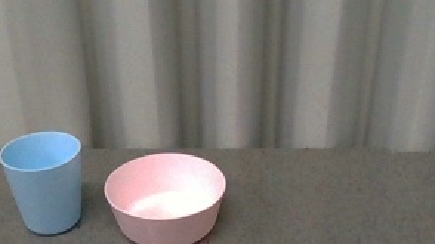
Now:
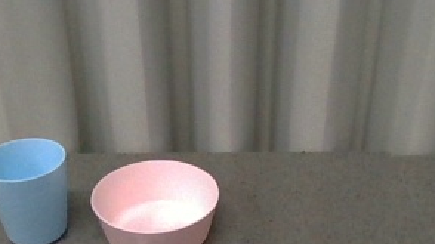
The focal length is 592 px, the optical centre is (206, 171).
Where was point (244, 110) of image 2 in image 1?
[250, 107]
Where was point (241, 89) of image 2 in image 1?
[248, 87]
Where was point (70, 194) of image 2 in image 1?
[84, 185]
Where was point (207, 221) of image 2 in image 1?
[215, 210]
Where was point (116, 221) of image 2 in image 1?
[128, 209]
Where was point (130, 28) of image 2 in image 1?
[142, 29]
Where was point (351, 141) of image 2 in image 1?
[353, 138]
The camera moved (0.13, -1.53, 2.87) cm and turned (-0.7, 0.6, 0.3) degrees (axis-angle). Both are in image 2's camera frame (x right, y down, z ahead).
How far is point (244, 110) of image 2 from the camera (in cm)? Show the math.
Same point in image 1: (250, 107)
Lens distortion: small
Corrected for the turn = (250, 107) rotated by (0.7, -0.6, -0.3) degrees = (243, 100)
Parallax in y = 100 - 110 = -10 px
Pixels from centre = 100 - 171 = -71 px
Depth = (focal length * move down - pixels from centre * move ahead) / parallax = (592 * (-1.53) - (-71) * 2.87) / (-10) = (-905.76 - (-203.77)) / (-10) = -701.99 / (-10) = 70.2 cm
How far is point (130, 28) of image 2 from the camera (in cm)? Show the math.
Same point in image 1: (142, 29)
Lens distortion: small
Corrected for the turn = (142, 29) rotated by (0.7, -0.6, -0.3) degrees = (135, 22)
Parallax in y = 22 - 28 = -6 px, too small to triangulate
Depth ≈ 63.7 cm
